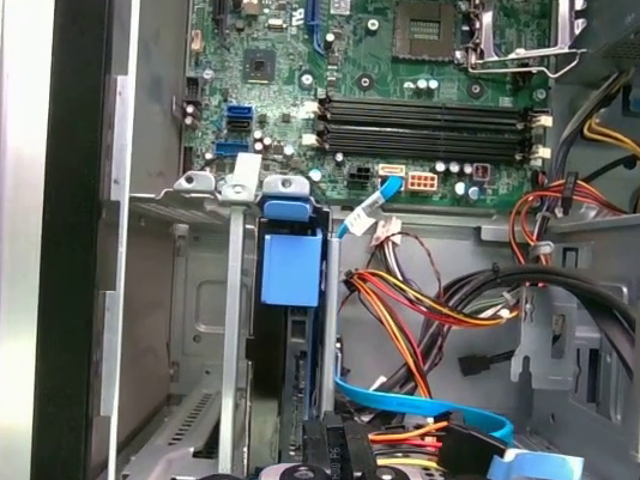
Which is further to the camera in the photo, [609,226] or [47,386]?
[609,226]

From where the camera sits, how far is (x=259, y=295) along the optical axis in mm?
181

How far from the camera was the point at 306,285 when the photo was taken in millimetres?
179

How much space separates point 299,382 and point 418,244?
177mm

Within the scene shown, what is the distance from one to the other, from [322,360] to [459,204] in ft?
0.598

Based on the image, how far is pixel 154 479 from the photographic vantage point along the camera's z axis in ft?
0.603

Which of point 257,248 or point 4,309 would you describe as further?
point 4,309

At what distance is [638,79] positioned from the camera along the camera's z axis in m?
0.331

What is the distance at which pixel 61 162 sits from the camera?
16.1 centimetres

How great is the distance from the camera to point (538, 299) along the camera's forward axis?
0.926ft

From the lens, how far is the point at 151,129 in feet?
0.887

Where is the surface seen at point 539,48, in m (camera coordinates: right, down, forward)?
(0.150, -0.131, 0.329)

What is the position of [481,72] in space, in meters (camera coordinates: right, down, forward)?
(0.109, -0.113, 0.325)

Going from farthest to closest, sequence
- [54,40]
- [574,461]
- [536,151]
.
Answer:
[536,151] → [54,40] → [574,461]

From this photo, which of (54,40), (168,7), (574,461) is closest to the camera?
(574,461)

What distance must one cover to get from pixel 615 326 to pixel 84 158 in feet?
0.798

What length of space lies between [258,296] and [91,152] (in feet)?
0.256

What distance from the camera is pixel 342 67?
12.86 inches

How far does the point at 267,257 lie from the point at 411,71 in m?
0.211

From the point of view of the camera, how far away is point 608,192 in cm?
34.1

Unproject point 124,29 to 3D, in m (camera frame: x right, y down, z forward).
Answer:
(-0.070, -0.075, 0.169)

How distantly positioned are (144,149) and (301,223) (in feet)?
0.412

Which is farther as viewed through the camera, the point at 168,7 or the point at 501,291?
the point at 501,291
